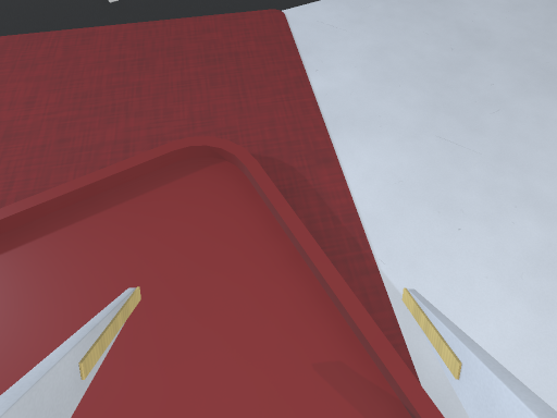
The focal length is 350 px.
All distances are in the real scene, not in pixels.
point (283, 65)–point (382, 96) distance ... 0.081 m
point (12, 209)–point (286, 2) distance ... 2.017 m
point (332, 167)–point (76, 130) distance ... 0.175 m
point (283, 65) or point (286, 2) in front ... point (283, 65)
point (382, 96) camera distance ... 0.261 m
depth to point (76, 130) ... 0.242 m
